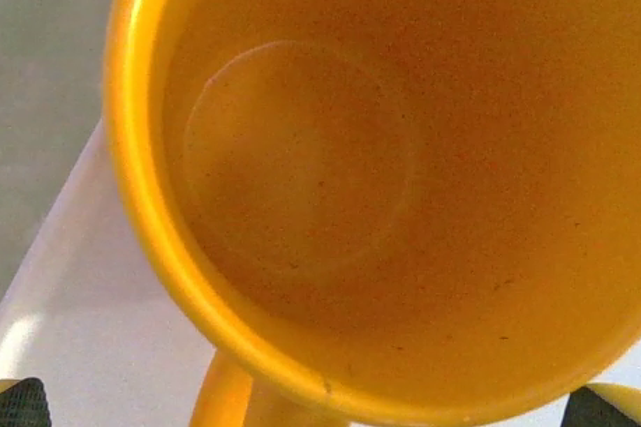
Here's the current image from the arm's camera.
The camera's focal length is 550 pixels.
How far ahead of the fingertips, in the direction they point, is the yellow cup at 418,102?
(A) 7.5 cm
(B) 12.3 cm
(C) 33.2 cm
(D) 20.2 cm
A
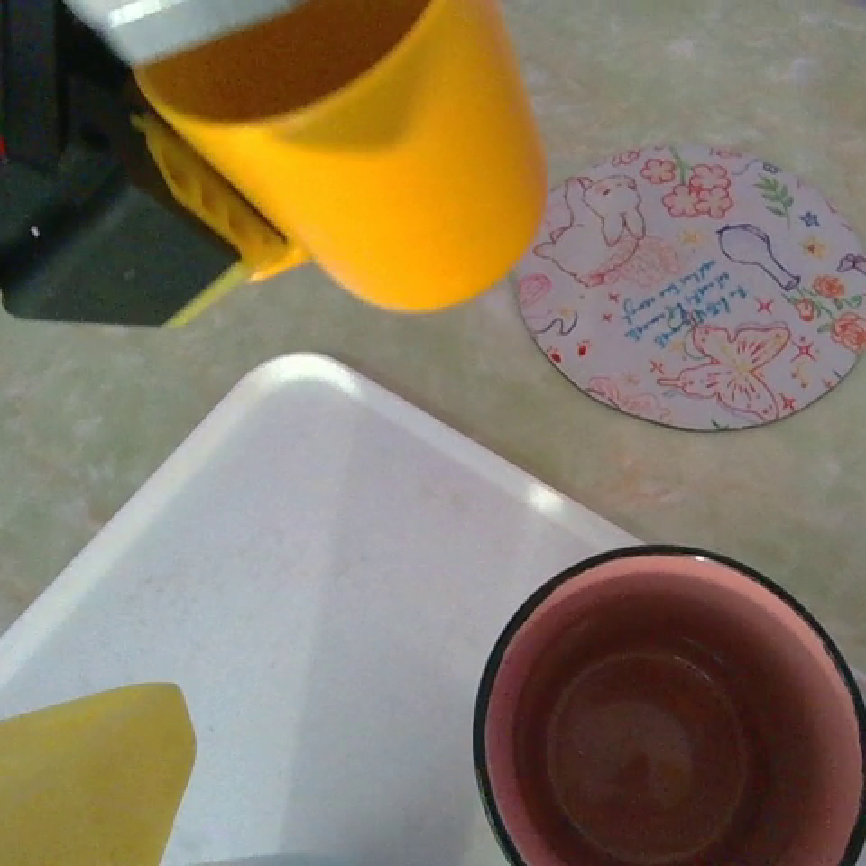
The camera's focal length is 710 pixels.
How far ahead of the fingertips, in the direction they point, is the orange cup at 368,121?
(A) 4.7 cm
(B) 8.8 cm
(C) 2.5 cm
B
